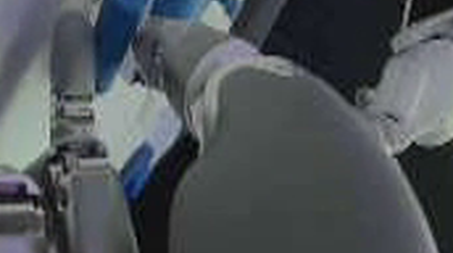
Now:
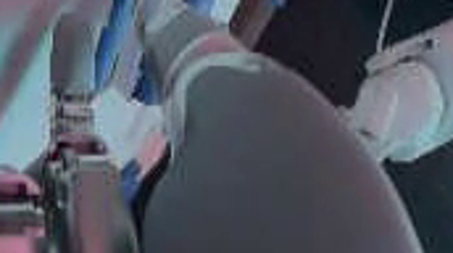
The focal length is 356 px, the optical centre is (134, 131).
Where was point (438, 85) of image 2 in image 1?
out of view
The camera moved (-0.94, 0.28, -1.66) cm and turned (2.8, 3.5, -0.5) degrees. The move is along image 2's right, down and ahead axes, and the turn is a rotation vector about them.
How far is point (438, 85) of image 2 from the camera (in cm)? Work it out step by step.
Same point in image 1: out of view, so can't triangulate
Estimated depth ≈ 32.8 cm
